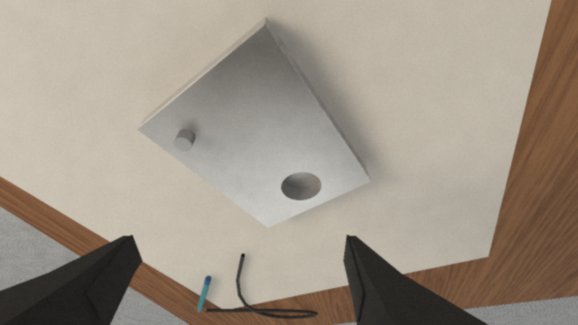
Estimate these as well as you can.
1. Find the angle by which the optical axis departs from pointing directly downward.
41 deg
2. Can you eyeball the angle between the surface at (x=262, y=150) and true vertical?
90 deg
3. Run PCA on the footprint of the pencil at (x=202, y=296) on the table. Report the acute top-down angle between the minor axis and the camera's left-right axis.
21 deg
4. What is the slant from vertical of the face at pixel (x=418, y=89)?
90 deg
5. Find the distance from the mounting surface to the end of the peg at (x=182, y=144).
0.9 cm
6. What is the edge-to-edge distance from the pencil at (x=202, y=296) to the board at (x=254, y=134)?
15.1 cm
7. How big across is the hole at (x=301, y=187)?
3.2 cm
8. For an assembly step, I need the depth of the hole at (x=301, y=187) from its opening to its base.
1.4 cm
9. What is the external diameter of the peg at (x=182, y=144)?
1.1 cm
